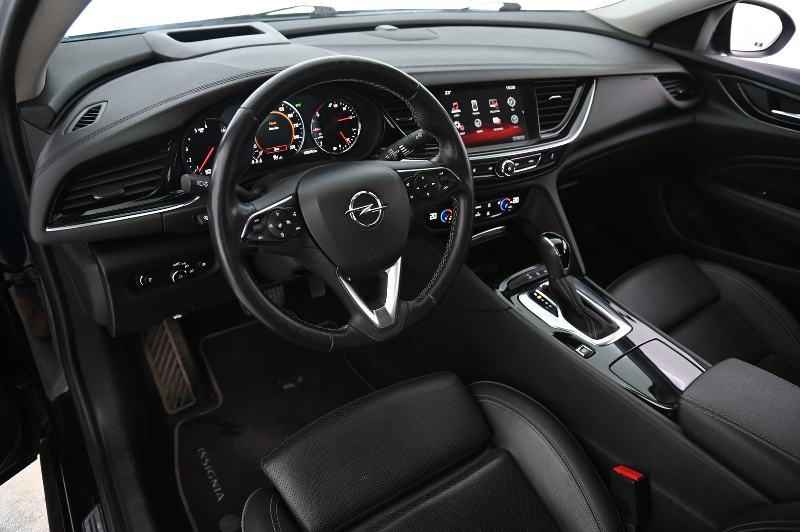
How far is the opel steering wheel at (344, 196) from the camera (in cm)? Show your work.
Edges: (340, 55), (340, 350)
Actual size ≈ 38.7 cm
Size in the image = 350 − 55 = 295 px
Focal length ≈ 530 px
Distance = focal length × actual size ÷ size in the image = 530 × 38.7 ÷ 295 = 69.5 cm
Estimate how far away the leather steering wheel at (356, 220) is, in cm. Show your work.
Edges: (340, 55), (340, 350)
Actual size ≈ 38.7 cm
Size in the image = 350 − 55 = 295 px
Distance = focal length × actual size ÷ size in the image = 530 × 38.7 ÷ 295 = 69.5 cm
